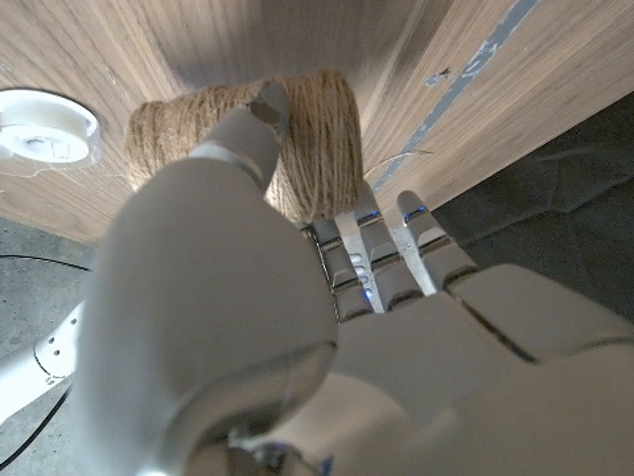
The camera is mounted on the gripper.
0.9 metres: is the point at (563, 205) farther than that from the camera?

No

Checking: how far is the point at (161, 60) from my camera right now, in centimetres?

18.1

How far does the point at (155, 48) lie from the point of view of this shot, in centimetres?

17.2

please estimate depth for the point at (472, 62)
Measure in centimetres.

24.2

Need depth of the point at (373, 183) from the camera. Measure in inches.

18.5

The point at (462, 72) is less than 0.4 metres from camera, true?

Yes

